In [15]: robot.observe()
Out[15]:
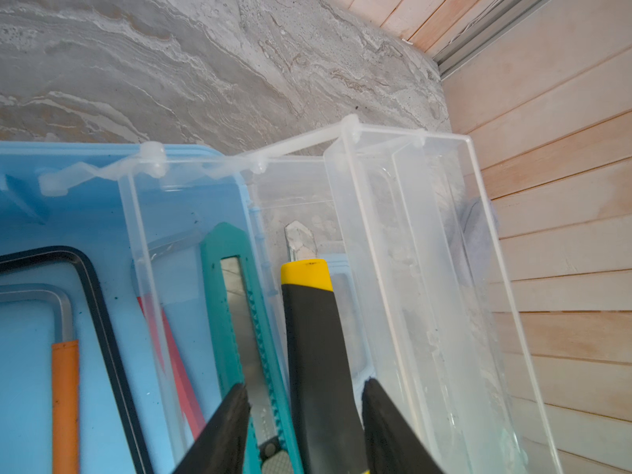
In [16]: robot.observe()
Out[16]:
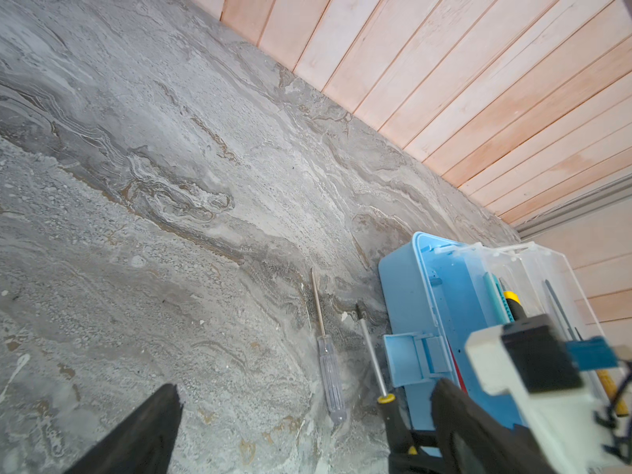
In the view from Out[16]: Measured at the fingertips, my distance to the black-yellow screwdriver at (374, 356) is twenty-three centimetres.
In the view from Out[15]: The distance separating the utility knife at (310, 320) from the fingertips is five centimetres.
